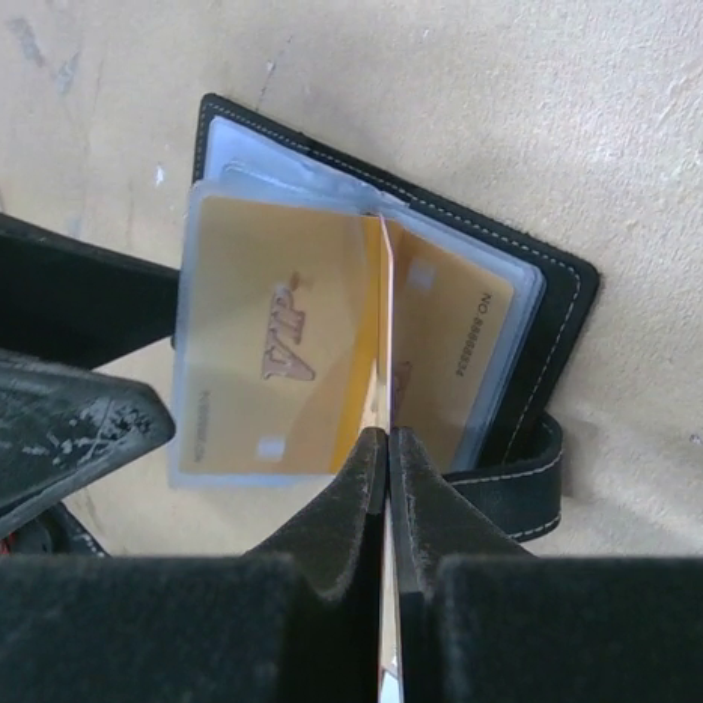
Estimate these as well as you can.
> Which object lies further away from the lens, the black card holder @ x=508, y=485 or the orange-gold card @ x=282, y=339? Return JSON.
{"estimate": "orange-gold card"}
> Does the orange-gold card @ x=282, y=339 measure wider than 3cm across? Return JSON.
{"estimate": true}
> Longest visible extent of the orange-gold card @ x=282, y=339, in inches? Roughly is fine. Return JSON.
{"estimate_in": 3}
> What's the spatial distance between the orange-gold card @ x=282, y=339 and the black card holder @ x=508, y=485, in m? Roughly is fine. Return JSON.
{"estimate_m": 0.07}
